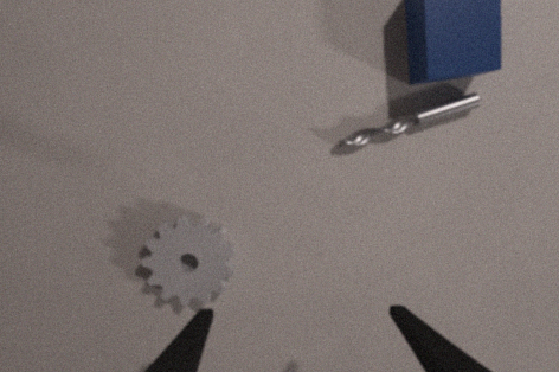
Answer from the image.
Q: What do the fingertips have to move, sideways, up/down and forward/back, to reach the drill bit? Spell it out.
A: right sixty-six millimetres, up eighty-four millimetres, forward fifty-nine millimetres
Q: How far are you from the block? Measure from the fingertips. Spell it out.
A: one hundred fifty-three millimetres
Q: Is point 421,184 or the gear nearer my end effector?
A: the gear
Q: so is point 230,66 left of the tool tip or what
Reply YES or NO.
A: YES
